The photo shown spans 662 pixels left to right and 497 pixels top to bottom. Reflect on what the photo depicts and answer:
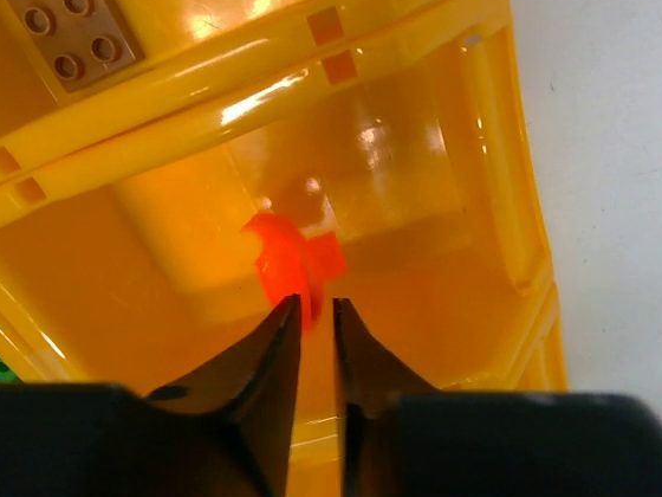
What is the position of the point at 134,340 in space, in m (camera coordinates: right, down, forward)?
(-0.079, 0.037, 0.184)

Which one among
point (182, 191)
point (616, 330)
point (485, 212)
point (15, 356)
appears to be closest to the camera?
point (15, 356)

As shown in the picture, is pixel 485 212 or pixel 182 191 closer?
pixel 485 212

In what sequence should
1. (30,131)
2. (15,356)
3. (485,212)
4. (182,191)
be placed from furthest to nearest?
(182,191) → (485,212) → (15,356) → (30,131)

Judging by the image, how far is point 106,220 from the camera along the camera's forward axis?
0.191m

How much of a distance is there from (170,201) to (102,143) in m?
0.089

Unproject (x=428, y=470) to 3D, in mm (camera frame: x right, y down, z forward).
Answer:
(6, 15, 30)

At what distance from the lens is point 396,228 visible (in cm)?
21.2

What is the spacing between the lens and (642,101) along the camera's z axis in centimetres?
19.1

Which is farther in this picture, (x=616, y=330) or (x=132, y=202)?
(x=616, y=330)

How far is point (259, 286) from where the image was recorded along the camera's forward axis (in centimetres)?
22.7

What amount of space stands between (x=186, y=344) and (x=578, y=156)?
0.651 ft

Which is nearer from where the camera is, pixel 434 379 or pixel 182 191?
pixel 434 379

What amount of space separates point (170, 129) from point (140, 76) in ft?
0.045

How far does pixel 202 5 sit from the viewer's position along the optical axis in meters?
0.167

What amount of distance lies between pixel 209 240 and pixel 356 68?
0.129m

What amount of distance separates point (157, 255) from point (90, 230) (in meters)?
0.041

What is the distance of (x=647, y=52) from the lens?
7.17 inches

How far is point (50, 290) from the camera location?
0.491 feet

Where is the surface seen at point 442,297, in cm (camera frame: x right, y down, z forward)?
(4.6, 2.0, 19.2)

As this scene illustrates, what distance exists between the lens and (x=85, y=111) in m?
0.112

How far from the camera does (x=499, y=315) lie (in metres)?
0.172
